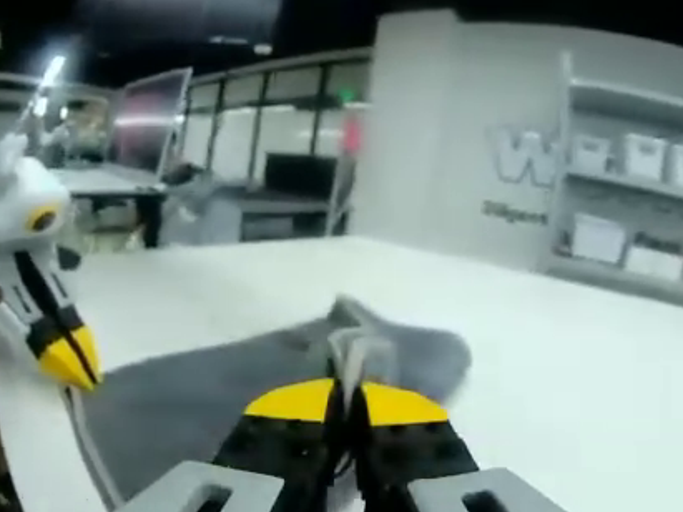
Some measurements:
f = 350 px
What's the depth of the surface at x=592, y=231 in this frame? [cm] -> Roughly 191.2 cm.
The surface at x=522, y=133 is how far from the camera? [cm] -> Roughly 244.6 cm.
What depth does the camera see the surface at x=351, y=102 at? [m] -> Roughly 3.840 m.
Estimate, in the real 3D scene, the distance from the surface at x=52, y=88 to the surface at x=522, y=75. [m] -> Roughly 5.405 m.
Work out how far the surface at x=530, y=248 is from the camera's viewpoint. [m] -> Roughly 2.496 m.
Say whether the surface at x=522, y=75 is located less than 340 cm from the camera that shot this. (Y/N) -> Y.
